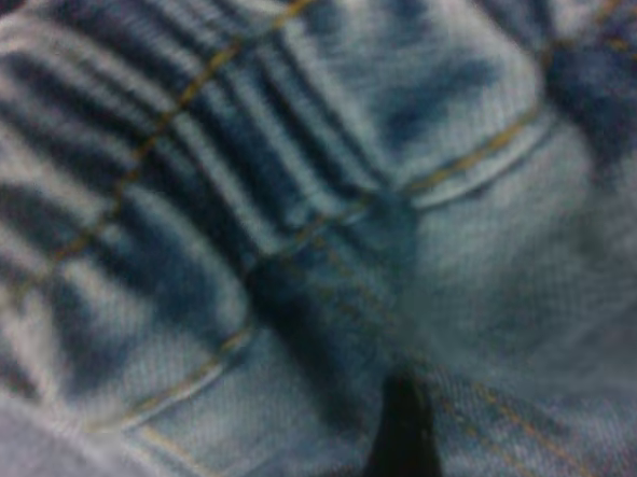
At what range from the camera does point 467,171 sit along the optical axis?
132mm

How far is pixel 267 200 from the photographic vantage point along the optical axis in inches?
5.49

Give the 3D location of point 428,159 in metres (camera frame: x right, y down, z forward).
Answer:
(0.022, -0.016, 0.133)

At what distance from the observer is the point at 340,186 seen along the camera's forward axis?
13.7 cm

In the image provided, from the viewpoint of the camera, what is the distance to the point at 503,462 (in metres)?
0.13

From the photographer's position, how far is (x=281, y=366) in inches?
5.61

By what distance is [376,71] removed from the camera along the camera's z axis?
133mm

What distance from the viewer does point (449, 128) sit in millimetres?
132

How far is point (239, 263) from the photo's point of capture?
143mm

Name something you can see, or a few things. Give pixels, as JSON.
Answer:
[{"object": "waistband", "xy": [199, 201]}]
